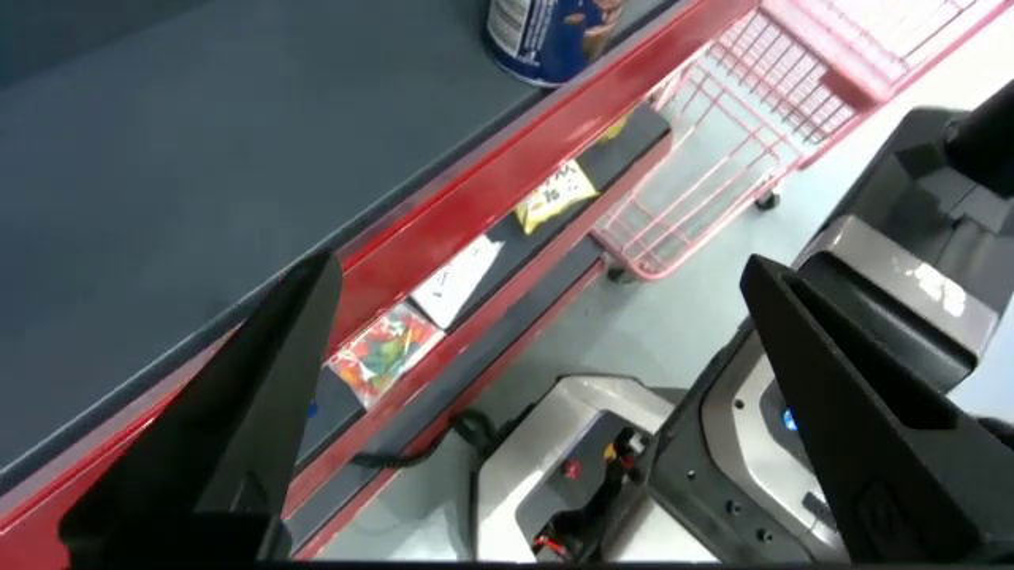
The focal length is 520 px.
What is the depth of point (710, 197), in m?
1.332
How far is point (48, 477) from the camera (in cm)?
17.0
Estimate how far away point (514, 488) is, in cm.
90.7
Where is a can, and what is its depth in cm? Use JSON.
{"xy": [547, 37], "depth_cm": 24.1}
